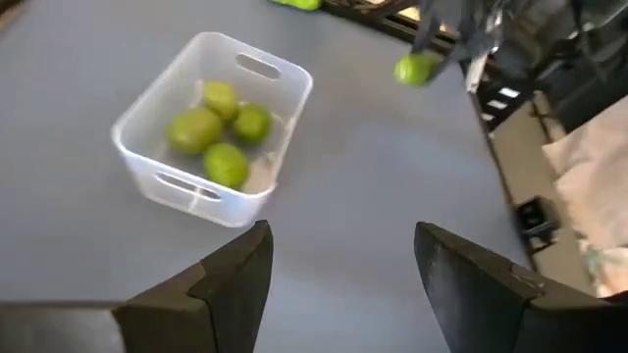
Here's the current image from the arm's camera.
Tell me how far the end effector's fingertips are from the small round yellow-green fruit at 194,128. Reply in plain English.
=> About 271 mm straight-line.
